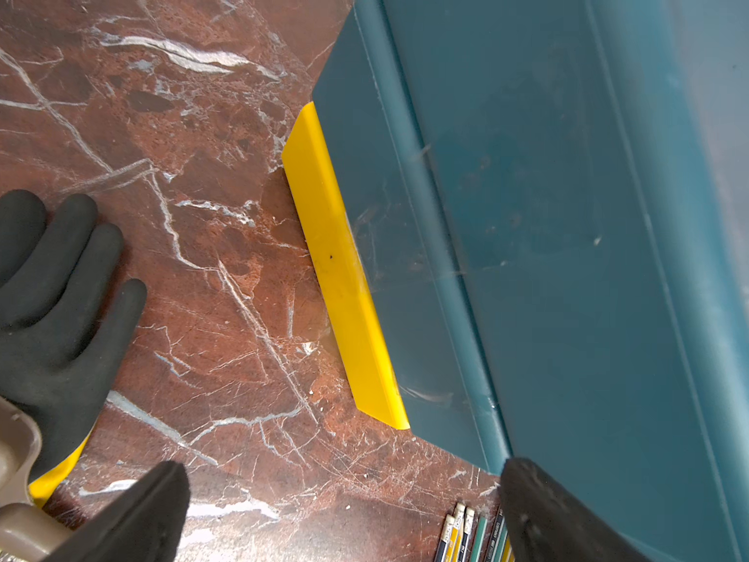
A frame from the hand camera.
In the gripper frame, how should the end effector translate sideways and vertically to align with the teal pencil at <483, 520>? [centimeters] right: 13.6 centimeters, down: 24.1 centimeters
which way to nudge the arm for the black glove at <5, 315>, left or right left
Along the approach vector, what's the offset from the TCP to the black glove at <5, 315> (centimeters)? 8.7 centimeters
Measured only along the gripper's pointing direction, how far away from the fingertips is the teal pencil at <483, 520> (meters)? 0.126 meters
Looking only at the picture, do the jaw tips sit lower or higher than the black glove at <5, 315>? lower
